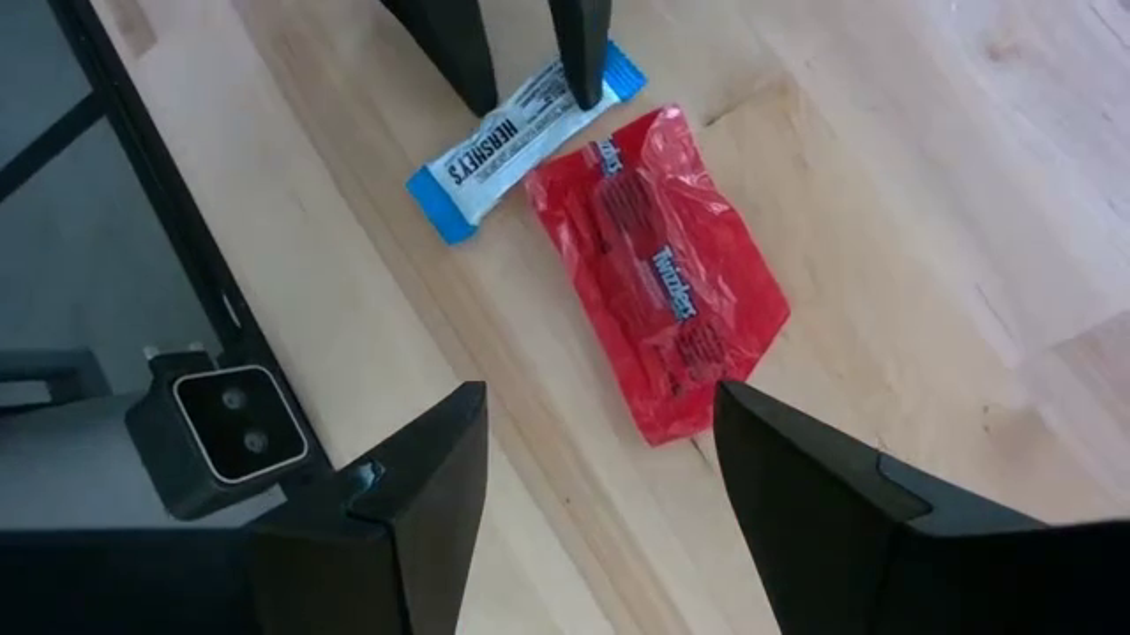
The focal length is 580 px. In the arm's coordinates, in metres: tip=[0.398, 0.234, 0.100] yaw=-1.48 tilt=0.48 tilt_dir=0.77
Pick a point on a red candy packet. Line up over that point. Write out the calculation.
Red candy packet: at (680, 293)
Where the gripper would land: (679, 371)
Offset right in the picture: about 0.000 m
Offset up in the picture: about 0.026 m
Picture right, in the arm's axes = (cos(yaw), sin(yaw)) = (cos(-1.48), sin(-1.48)) = (0.091, -0.996)
Picture up, in the arm's axes = (-sin(yaw), cos(yaw)) = (0.996, 0.091)
Move = offset right * picture right + offset up * picture up = 0.000 * (0.091, -0.996) + 0.026 * (0.996, 0.091) = (0.026, 0.002) m
New position = tip + move = (0.398, 0.234) + (0.026, 0.002) = (0.424, 0.236) m
Length of the move = sqrt(0.026^2 + 0.002^2) = 0.026 m
Lined up already (within 0.02 m)? 0.026 >= 0.02, so no
